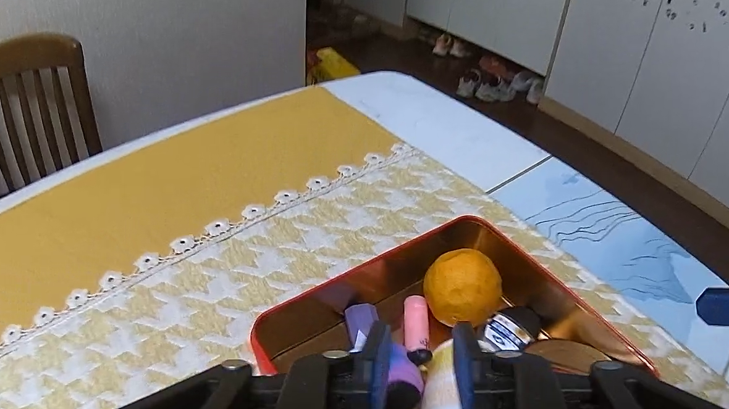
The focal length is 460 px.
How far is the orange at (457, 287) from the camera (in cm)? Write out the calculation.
Physical size ≈ 5.2 cm
Edge pixels: (423, 287), (501, 287)
Apparent size = 501 − 423 = 78 px
Depth = focal length × physical size ÷ apparent size = 460 × 5.2 ÷ 78 = 30.7 cm
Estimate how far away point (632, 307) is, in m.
0.368
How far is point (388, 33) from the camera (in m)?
2.753
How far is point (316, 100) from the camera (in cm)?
54.9
